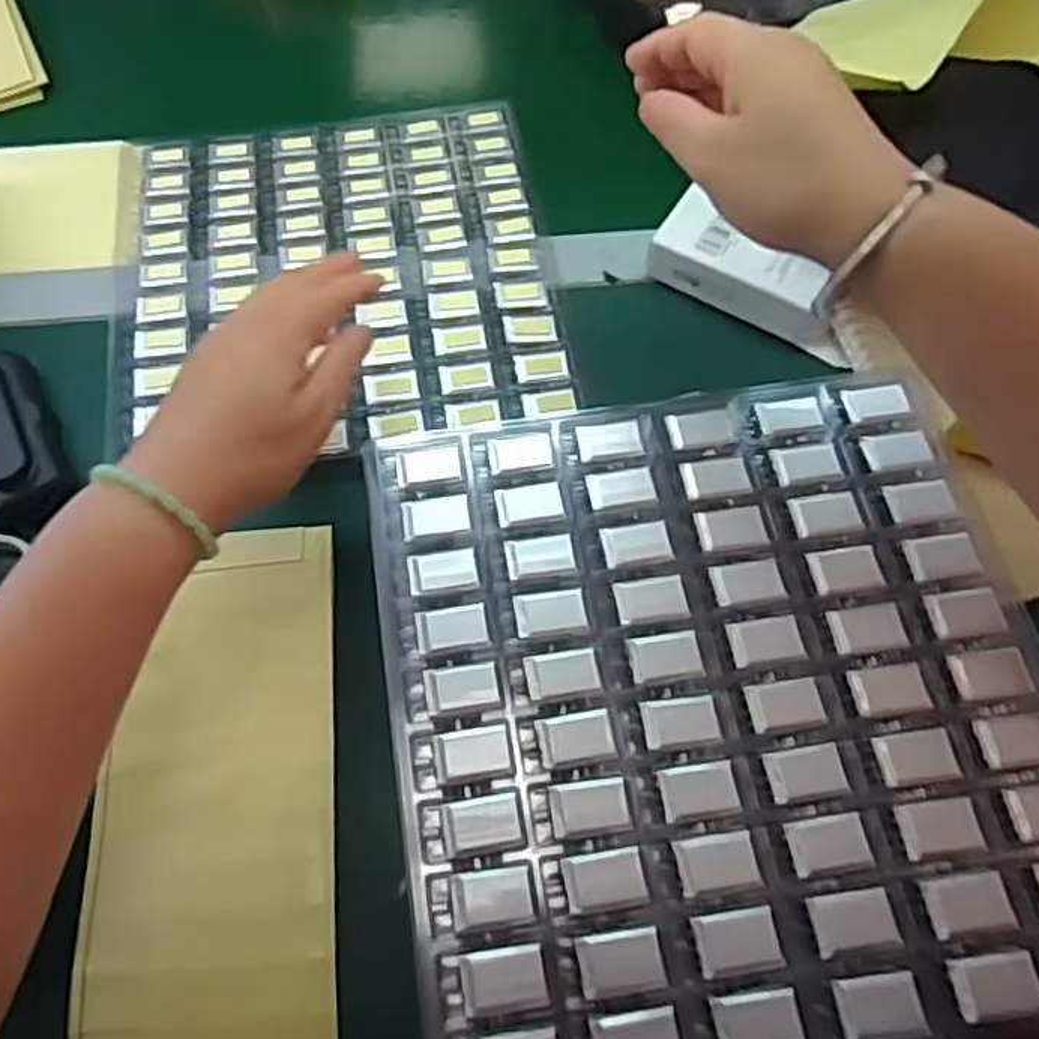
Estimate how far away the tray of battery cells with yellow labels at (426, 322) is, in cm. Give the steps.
Endpoints: (112, 339), (565, 339)
Actual size ≈ 28.0 cm
Size in the image = 565 - 112 = 453 px
Focal length ≈ 870 px
Depth = focal length × actual size / size in the image = 870 × 28.0 / 453 = 53.8 cm
